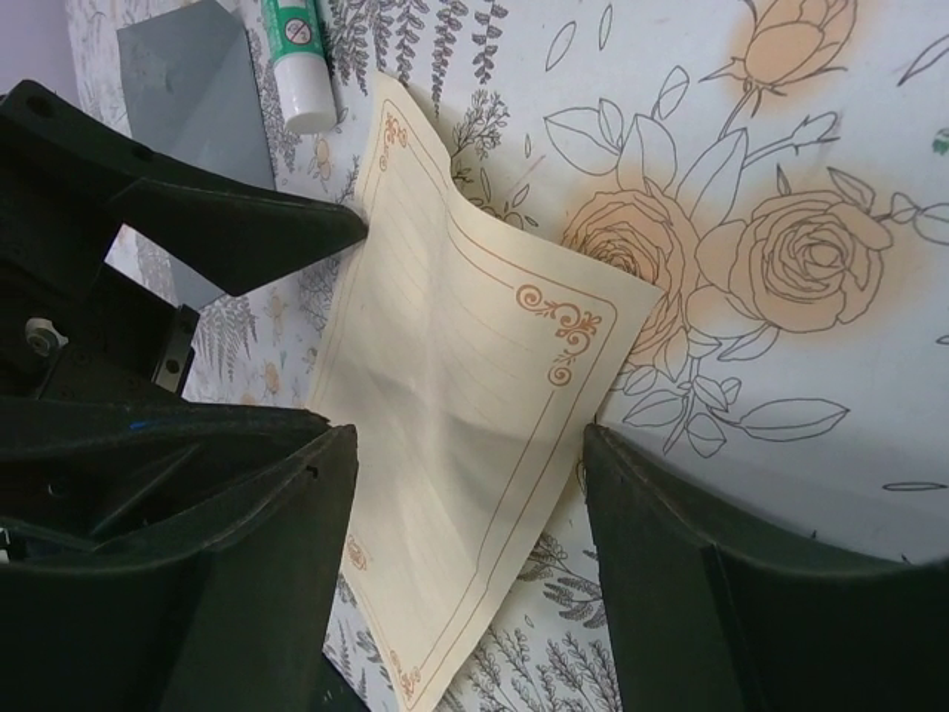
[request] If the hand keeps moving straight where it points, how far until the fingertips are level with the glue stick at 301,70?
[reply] 13.3 cm along the approach axis.
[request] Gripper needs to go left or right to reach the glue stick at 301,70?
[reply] Hmm, left.
